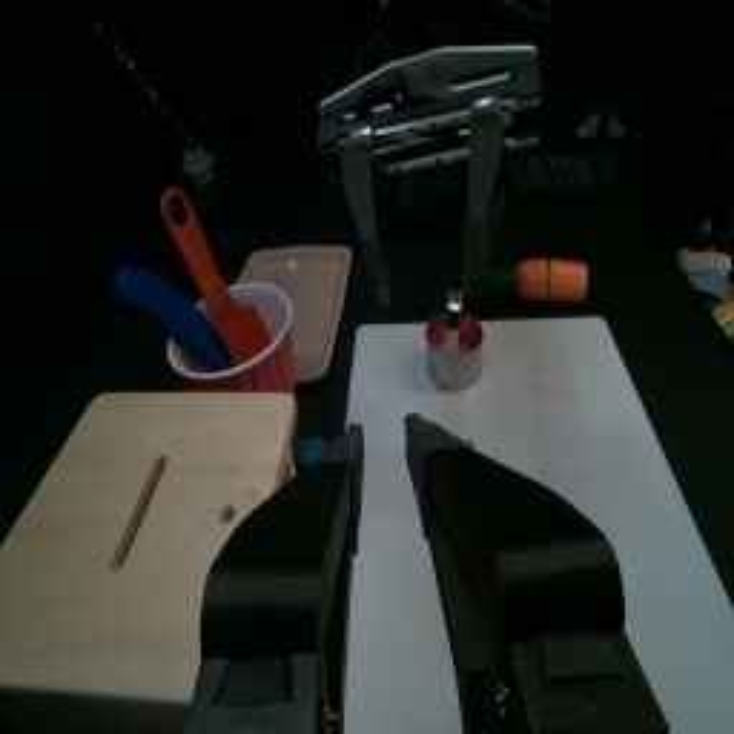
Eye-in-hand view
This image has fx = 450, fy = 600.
Okay, the spot at column 1, row 463 versus the spot at column 334, row 669: which one's closer to the camera?
Answer: The spot at column 334, row 669 is the nearer one.
Find the distance between the white cutting board at column 597, row 460 and the camera. I need it in cm. No need to be exact.
Answer: Its depth is about 36 cm.
Looking at this photo, what's the depth of the spot at column 583, row 345? I need it in cm. No need to be exact.
Answer: The spot at column 583, row 345 sits about 44 cm away.
